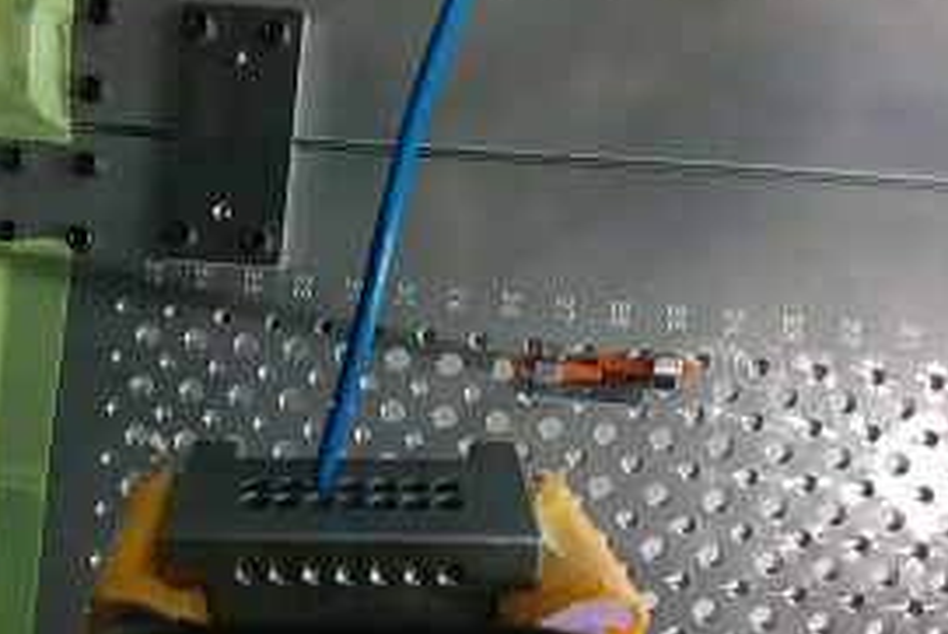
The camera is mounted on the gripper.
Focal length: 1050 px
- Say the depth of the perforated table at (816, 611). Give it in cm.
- 38.0 cm.
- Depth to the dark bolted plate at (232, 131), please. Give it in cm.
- 40.8 cm.
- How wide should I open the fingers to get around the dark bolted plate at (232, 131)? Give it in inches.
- 2.0 in.
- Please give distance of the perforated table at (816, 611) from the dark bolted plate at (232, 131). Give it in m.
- 0.279 m.
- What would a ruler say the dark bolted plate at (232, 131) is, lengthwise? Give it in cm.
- 9.8 cm.
